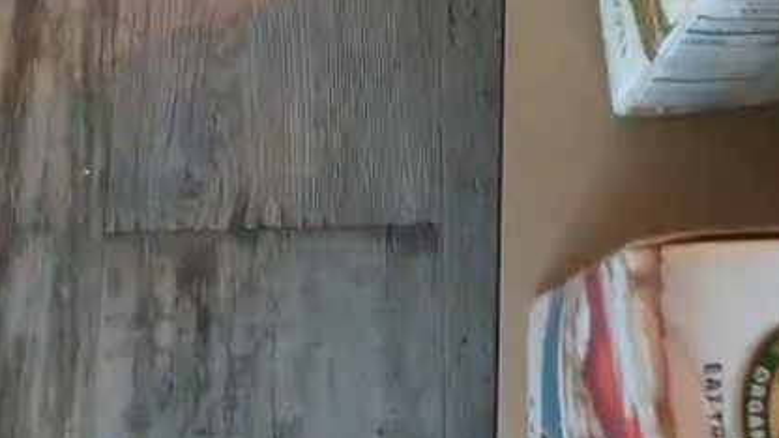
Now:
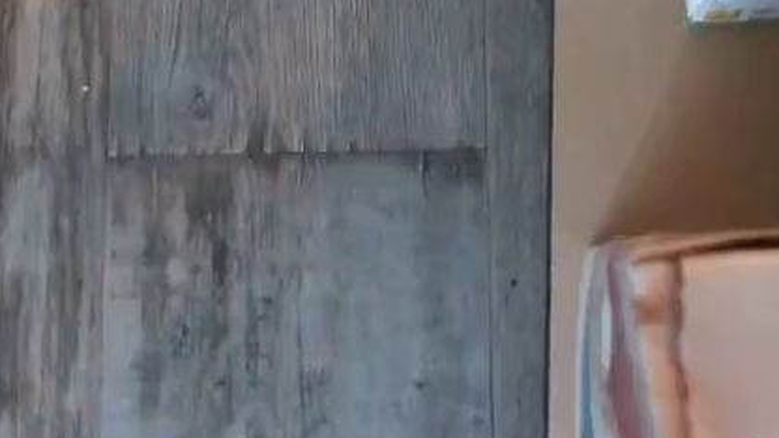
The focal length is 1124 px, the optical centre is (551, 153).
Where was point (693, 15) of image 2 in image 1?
[618, 110]
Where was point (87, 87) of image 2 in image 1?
[88, 170]
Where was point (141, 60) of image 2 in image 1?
[138, 147]
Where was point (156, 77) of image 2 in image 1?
[151, 161]
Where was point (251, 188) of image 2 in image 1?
[233, 259]
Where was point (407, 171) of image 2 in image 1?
[372, 243]
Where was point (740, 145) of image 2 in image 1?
[657, 216]
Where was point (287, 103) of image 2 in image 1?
[267, 184]
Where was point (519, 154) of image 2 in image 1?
[470, 228]
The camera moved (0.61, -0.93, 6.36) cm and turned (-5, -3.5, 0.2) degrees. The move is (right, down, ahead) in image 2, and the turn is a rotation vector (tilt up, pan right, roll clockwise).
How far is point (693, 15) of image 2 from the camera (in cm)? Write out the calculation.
In image 1: (618, 110)
Lens distortion: small
Corrected for the turn = (618, 110) rotated by (5, 3.5, -0.2) degrees = (688, 10)
Shift in x = 688 − 693 = -5 px, too small to triangulate
Depth by eye ≈ 30.0 cm
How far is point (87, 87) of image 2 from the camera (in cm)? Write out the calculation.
In image 1: (88, 170)
Lens distortion: small
Corrected for the turn = (88, 170) rotated by (5, 3.5, -0.2) degrees = (165, 74)
Shift in x = 165 − 87 = 78 px
Pixels from centre = 165 − 551 = -386 px
Depth = (focal length × move right − pixels from centre × move ahead) ÷ shift = (1124 × 0.61 − (-386) × 6.36) ÷ 78 = (685.64 − (-2454.96)) ÷ 78 = 3140.6 ÷ 78 = 40.3 cm
